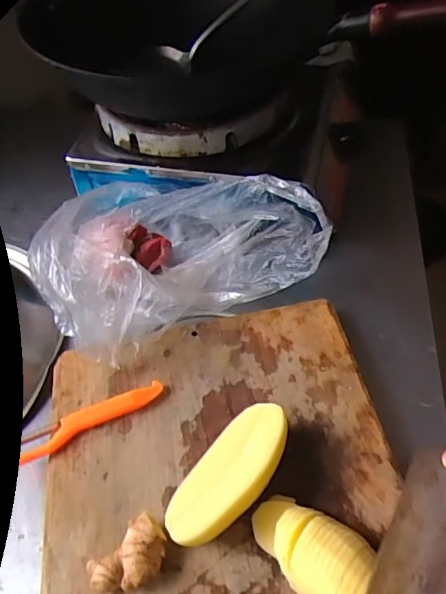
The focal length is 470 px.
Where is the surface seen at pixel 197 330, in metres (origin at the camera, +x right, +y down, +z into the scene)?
(-0.029, 0.037, 0.529)

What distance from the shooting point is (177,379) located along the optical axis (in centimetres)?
49.6

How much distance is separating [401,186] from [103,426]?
20.66 inches

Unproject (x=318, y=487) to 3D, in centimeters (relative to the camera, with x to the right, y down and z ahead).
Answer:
(8.4, 16.8, 41.6)

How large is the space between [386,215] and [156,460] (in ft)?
1.486

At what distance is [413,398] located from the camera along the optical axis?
48.9cm

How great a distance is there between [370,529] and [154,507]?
0.186m

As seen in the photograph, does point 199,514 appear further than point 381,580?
Yes

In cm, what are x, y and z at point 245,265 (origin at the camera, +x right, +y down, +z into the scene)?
(2.8, -3.8, 56.6)

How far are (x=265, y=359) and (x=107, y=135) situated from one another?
1.220ft

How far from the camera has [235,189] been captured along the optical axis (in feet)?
1.649

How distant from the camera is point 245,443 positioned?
412mm

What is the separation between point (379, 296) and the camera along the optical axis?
1.889 ft

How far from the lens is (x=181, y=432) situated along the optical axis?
462mm

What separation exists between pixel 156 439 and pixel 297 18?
62.5 cm

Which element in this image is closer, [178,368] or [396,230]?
[178,368]

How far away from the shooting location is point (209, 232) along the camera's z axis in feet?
1.970

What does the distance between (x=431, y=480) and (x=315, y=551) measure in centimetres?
9.9

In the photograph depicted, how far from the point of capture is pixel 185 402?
0.482 metres

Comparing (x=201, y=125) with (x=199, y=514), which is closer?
(x=199, y=514)

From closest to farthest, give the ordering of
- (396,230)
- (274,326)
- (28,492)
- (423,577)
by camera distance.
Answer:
1. (423,577)
2. (28,492)
3. (274,326)
4. (396,230)

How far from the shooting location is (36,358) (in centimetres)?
58.0

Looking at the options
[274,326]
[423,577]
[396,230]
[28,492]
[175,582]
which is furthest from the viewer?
[396,230]
